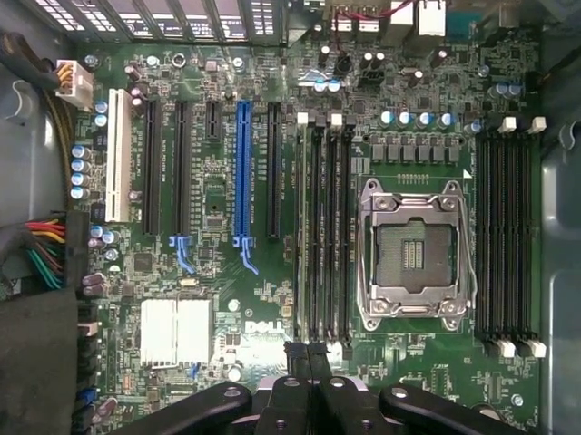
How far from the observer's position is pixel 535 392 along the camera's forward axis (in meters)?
0.25

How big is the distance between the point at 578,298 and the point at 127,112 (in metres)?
0.32

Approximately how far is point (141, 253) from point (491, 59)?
28.4 centimetres

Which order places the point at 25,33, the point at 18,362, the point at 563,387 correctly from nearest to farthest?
the point at 18,362, the point at 25,33, the point at 563,387

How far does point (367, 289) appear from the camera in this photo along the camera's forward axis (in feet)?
0.81

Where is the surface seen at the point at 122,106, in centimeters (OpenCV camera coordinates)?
(-11.0, -7.6, 23.3)

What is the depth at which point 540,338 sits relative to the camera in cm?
24.7

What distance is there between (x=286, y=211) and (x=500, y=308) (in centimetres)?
16.3

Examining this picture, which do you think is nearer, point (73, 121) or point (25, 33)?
point (25, 33)

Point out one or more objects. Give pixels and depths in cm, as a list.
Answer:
- processor socket (417, 249): 24.7 cm

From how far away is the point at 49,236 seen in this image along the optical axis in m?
0.21

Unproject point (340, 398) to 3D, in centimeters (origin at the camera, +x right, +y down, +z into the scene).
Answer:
(1.4, 5.0, 10.0)

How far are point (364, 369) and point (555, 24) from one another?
0.27 metres

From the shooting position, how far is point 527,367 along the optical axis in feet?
0.82

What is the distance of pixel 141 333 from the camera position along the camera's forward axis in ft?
0.80

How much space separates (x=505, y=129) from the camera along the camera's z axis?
23.5cm

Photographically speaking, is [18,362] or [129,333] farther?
[129,333]

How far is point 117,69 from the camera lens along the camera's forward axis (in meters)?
0.25
